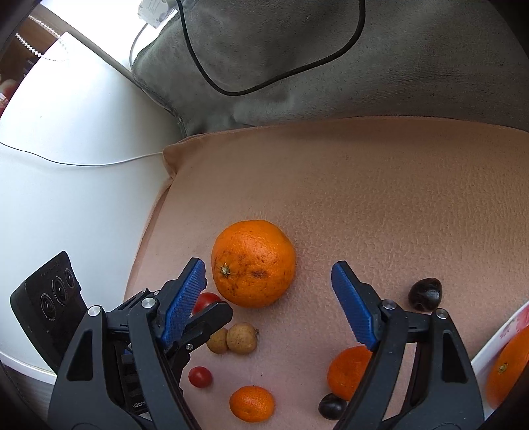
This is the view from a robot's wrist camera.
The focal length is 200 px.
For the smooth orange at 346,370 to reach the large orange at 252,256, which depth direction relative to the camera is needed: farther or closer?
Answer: Farther
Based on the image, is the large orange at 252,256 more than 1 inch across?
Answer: Yes
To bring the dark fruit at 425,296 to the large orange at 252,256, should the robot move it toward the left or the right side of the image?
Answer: Left
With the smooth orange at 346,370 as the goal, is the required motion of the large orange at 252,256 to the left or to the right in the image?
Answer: Right
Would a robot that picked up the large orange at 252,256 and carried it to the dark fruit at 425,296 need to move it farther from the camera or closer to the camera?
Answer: Closer
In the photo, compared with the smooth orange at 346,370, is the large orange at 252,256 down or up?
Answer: Up
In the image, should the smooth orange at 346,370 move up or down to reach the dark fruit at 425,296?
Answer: Up
